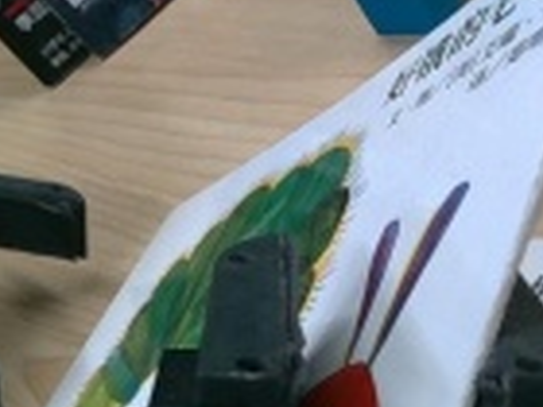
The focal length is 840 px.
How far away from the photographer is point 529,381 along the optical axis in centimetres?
7.4

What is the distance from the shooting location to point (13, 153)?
397mm

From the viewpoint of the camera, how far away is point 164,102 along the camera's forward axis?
0.34 meters

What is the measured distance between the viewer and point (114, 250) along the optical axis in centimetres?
29.1

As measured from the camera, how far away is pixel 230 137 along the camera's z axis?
11.62 inches

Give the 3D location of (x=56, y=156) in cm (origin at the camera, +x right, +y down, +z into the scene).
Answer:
(-9.2, -2.0, 36.5)

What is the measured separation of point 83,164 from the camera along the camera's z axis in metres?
0.35

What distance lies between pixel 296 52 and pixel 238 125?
0.04 metres

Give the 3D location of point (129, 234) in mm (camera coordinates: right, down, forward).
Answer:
(-49, 11, 290)

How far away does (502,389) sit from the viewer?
0.08m

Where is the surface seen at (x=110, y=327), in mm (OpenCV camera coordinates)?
(-48, 37, 251)

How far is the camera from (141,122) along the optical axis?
34.1 centimetres

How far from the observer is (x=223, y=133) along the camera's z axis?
300 mm
